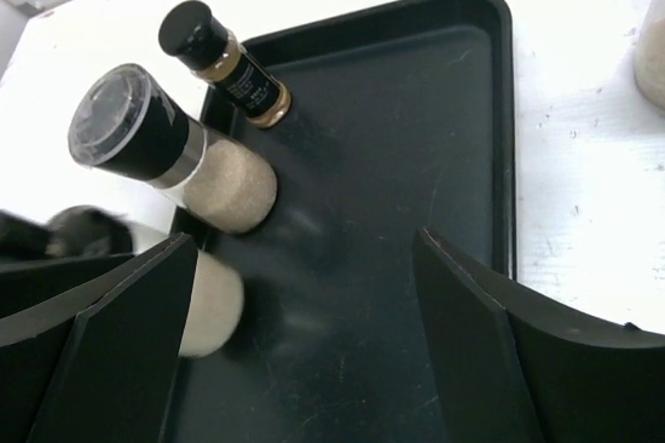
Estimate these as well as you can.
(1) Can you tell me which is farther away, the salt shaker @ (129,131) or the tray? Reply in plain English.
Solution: Of the two, the salt shaker @ (129,131) and the tray, the farther is the tray.
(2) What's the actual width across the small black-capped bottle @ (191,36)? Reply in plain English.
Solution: Side to side, the width of the small black-capped bottle @ (191,36) is about 1.4 inches.
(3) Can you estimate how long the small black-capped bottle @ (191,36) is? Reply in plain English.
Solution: A ruler laid along the small black-capped bottle @ (191,36) would read about 4.4 inches.
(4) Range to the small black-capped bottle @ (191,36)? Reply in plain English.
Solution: The small black-capped bottle @ (191,36) appears at a camera distance of 11.7 inches.
